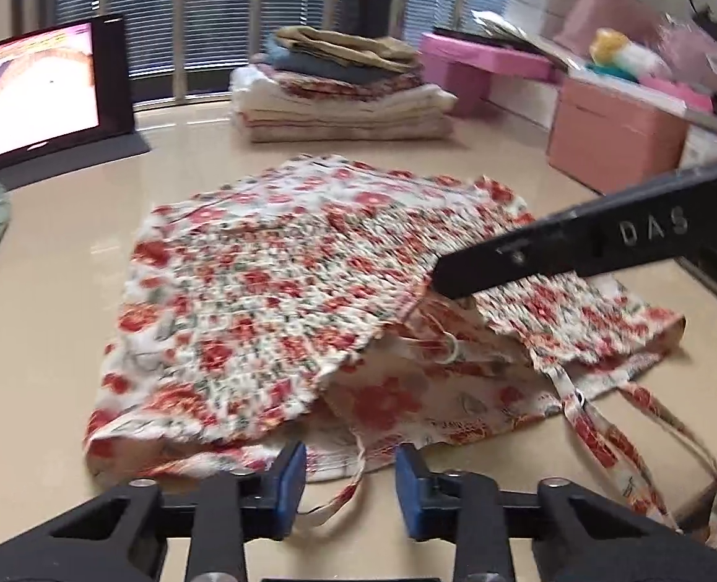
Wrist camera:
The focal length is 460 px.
how about the spot at pixel [600, 404], is it farther than 20 inches from the camera
A: Yes
B: No
B

The spot at pixel [503, 209] and the spot at pixel [535, 51]: distance?
A: 17.8 inches
B: 12.2 inches
A

Estimate the depth separation of the spot at pixel [535, 51] relative to the spot at pixel [226, 203].
A: 24.0 inches
B: 11.0 inches
C: 52.6 inches
D: 115.3 inches
B

Please determine whether the spot at pixel [503, 209] is closer to the camera than the spot at pixel [459, 306].
A: Yes
B: No
B

Between the spot at pixel [228, 188] and the spot at pixel [384, 49], which is nearer the lens?
A: the spot at pixel [228, 188]
B: the spot at pixel [384, 49]
A

